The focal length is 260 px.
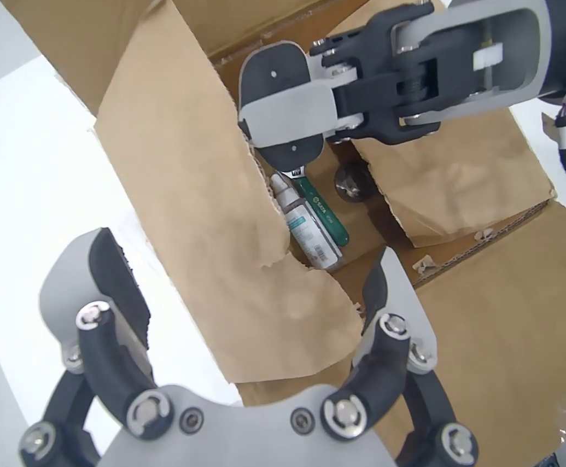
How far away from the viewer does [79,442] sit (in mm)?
61

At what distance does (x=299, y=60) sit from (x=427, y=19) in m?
0.05

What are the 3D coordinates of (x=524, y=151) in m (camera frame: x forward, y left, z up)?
(0.235, -0.207, 0.070)

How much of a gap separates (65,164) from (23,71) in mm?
175

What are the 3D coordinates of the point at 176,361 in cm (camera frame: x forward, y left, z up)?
(33.8, 14.4, -17.6)

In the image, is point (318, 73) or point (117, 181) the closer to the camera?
point (318, 73)

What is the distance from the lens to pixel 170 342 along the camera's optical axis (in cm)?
33.8

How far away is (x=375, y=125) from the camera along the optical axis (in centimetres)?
12.0

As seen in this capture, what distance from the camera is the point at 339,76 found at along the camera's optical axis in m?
0.11

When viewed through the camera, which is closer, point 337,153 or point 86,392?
point 86,392

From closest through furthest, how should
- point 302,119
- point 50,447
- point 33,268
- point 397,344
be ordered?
1. point 50,447
2. point 397,344
3. point 302,119
4. point 33,268

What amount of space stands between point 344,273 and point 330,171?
0.448 ft

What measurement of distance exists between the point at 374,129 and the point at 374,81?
2.3cm

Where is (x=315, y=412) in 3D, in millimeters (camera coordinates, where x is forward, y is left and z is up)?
(60, -8, -41)

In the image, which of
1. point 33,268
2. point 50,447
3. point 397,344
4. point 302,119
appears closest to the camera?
point 50,447

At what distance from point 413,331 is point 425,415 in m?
0.02

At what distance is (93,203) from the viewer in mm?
338

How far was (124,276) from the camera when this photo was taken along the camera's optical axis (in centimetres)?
9.7

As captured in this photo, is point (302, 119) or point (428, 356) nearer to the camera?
point (428, 356)

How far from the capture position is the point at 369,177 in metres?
0.36

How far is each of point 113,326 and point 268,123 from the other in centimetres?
10.7

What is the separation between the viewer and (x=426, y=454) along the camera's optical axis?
67 millimetres

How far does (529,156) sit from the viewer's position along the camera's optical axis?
0.770ft
